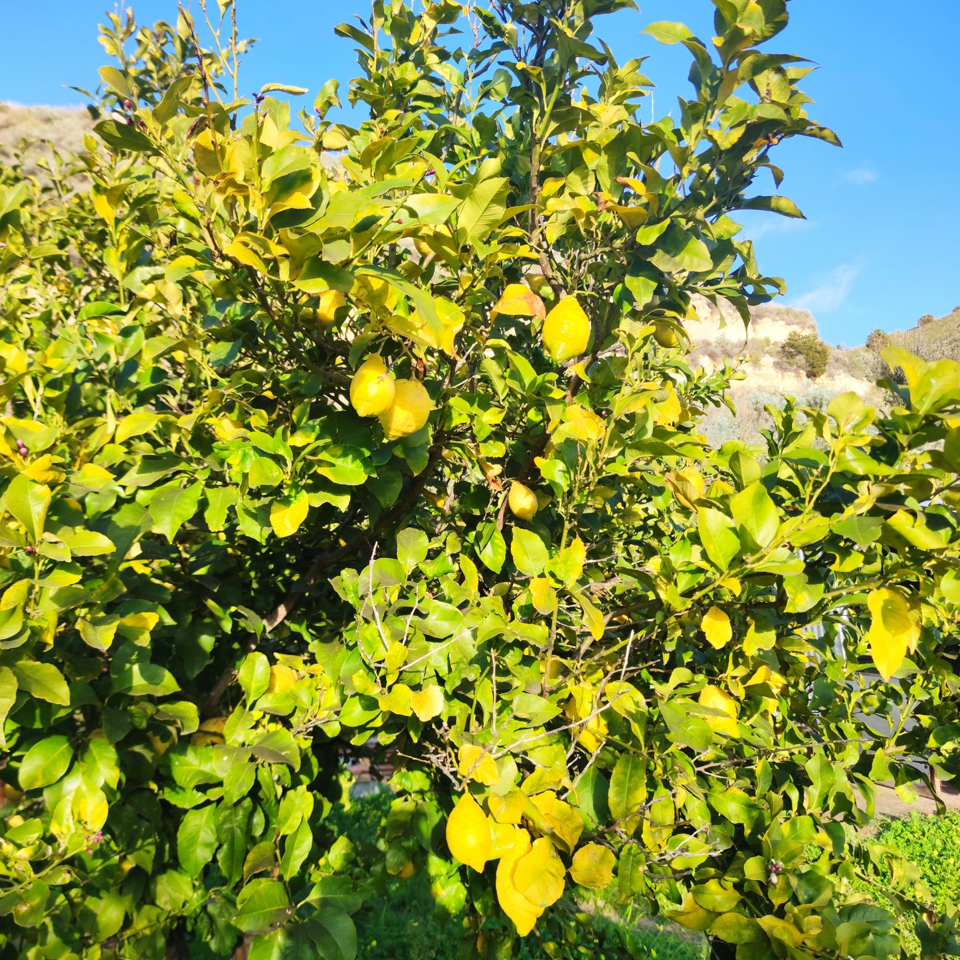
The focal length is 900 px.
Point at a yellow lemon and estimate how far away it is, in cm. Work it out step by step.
Position in the image: (470, 833)
Opposite edges: (464, 794), (477, 871)
Span in the image = sqrt((477 - 464)**2 + (871 - 794)**2) = 78 px
Real span ~ 8.5 cm
Depth = focal length * real span / span in the image = 900 * 8.5 / 78 = 98.1 cm
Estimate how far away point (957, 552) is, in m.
1.019
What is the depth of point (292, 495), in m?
1.150
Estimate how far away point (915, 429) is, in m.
1.041
